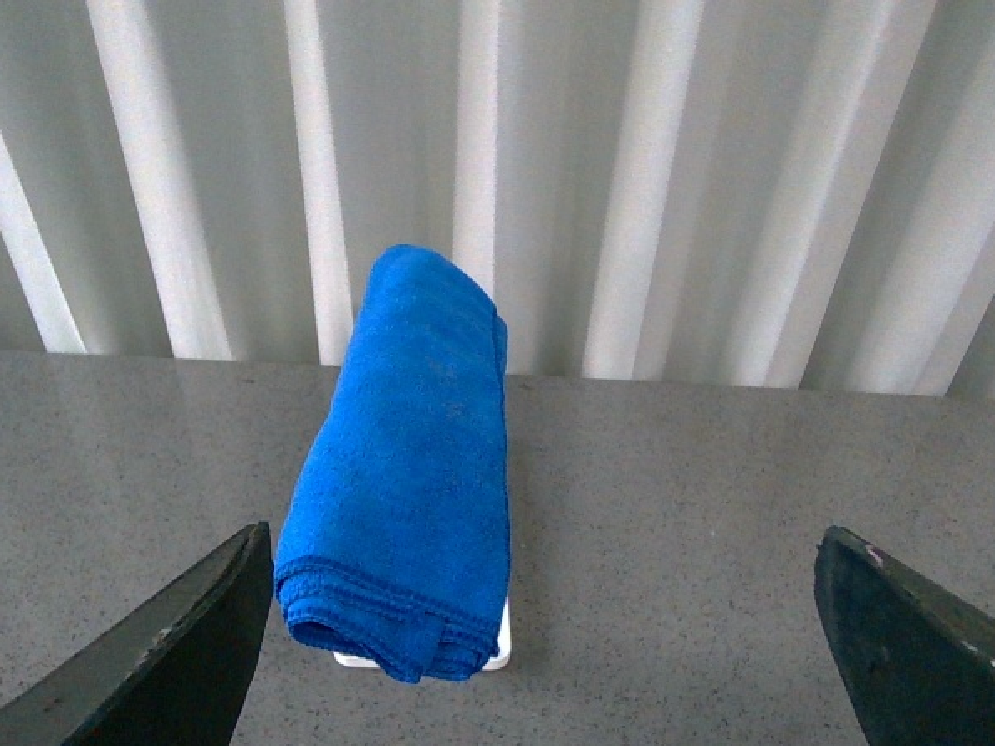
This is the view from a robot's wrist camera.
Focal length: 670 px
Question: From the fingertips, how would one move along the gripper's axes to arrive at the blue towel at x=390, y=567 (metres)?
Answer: That's 0.045 m to the left, 0.124 m down and 0.129 m forward.

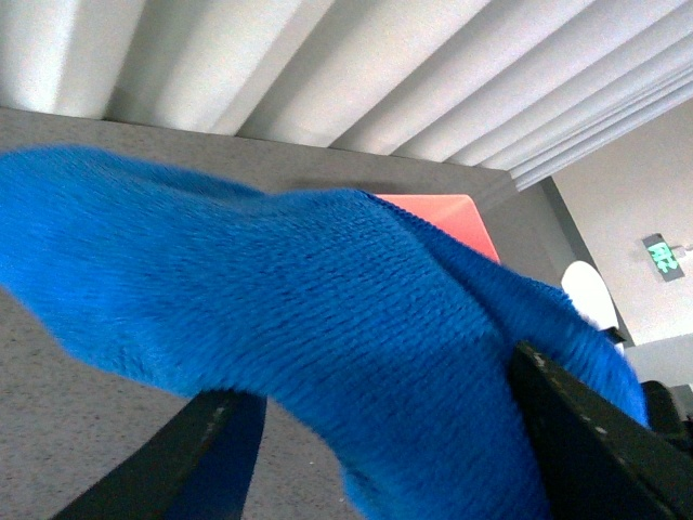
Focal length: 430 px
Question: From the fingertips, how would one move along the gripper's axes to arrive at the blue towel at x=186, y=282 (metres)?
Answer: That's 0.040 m to the left, 0.024 m up and 0.006 m back.

